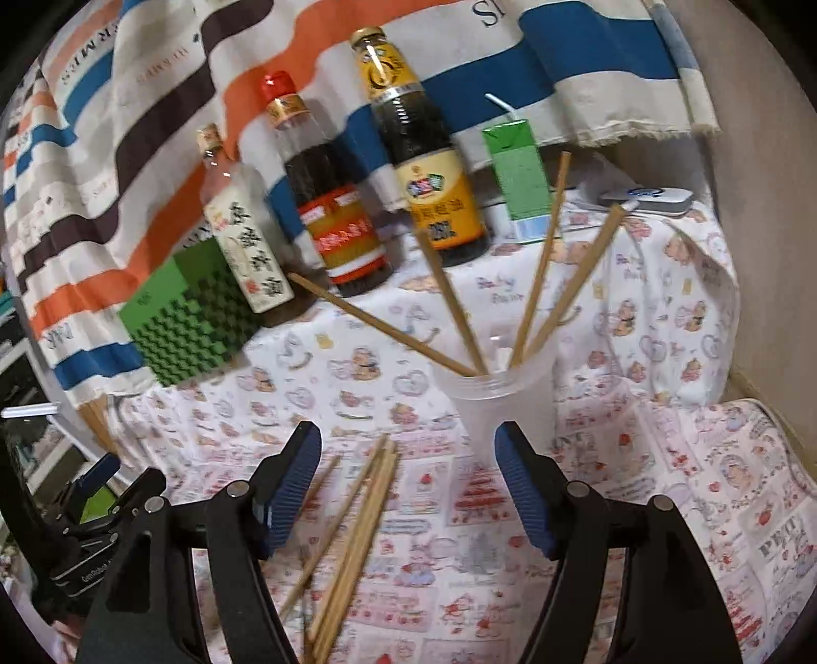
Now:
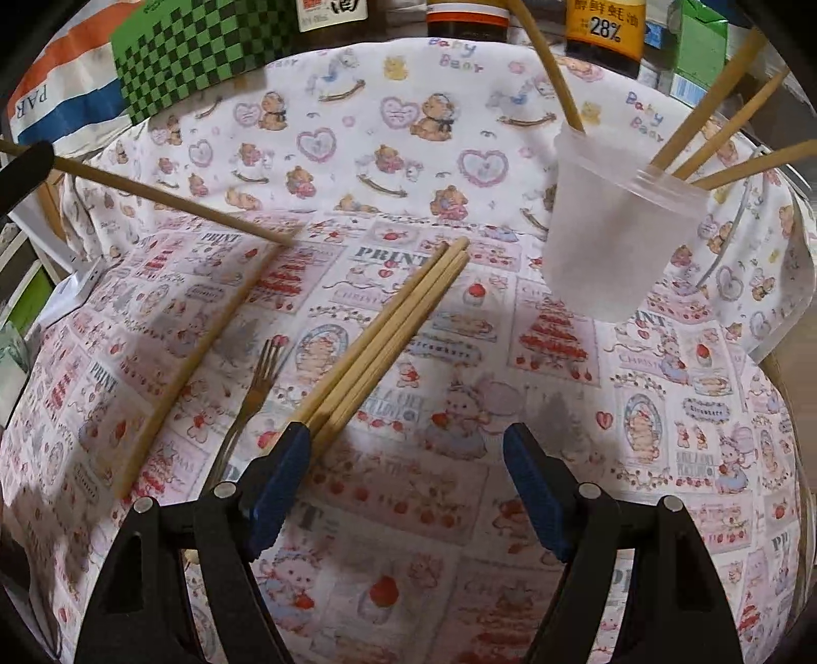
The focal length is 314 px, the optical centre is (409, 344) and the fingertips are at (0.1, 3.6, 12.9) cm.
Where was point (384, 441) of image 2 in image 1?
[377, 585]
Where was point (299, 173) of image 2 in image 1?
[298, 417]
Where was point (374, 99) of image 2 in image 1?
[322, 364]
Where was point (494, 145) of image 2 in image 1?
[410, 367]
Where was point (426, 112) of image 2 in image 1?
[356, 363]
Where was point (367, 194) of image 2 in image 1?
[348, 423]
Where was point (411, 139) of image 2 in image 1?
[357, 383]
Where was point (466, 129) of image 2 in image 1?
[387, 365]
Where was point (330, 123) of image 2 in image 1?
[303, 384]
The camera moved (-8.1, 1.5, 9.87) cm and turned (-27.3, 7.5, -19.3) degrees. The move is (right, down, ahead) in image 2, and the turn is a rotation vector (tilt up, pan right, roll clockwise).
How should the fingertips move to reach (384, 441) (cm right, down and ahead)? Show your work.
Match in image 1: (377, 585)
Lens distortion: too large to triangulate
Depth ≈ 13.0 cm
Right of the camera ≈ -1.1 cm
Down from the camera ≈ 4.2 cm
From the fingertips = (right, down, depth) - fingertips = (-1.1, 4.2, 13.0) - (0.1, 3.6, 12.9) = (-1.2, 0.6, 0.1) cm
Between the fingers? yes
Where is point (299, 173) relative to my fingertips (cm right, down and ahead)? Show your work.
Match in image 1: (298, 417)
Lens distortion: too large to triangulate
Depth ≈ 23.2 cm
Right of the camera ≈ -9.5 cm
Down from the camera ≈ -14.9 cm
From the fingertips = (right, down, depth) - fingertips = (-9.5, -14.9, 23.2) - (0.1, 3.6, 12.9) = (-9.6, -18.5, 10.3) cm
Between the fingers? no
